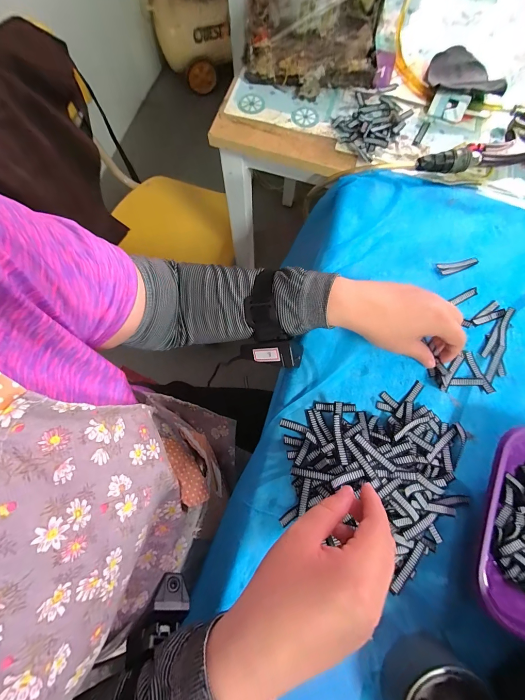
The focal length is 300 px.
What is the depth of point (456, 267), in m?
0.375
